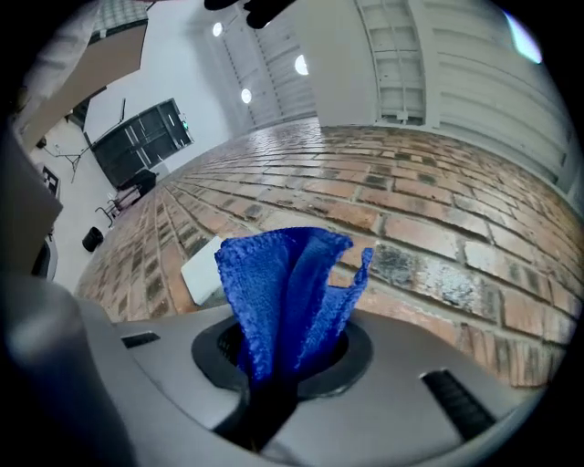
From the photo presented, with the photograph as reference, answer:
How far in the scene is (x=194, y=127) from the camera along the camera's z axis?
3.063 m

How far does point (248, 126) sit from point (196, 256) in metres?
5.432

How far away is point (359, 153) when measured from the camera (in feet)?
1.187

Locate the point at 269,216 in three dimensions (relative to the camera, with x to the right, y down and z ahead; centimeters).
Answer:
(-4.3, -2.8, 24.7)

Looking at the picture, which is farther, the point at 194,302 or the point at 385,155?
the point at 385,155

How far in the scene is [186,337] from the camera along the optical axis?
4.7cm

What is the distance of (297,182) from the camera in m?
0.313

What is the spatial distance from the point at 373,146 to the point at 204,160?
71.10 inches

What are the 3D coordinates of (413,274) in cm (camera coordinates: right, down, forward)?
(12.9, 4.5, 11.6)

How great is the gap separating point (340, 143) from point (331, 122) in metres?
0.553

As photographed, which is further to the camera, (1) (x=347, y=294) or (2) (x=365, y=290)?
(2) (x=365, y=290)

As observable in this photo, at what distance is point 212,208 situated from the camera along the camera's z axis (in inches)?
13.47

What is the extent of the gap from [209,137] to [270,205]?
5.099 meters

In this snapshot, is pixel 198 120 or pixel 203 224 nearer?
pixel 203 224

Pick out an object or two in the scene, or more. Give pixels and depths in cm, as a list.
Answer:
- cloth (287,292): 7.2 cm

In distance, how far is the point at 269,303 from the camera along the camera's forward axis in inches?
2.62

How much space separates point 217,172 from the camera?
632mm

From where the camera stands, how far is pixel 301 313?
63 millimetres
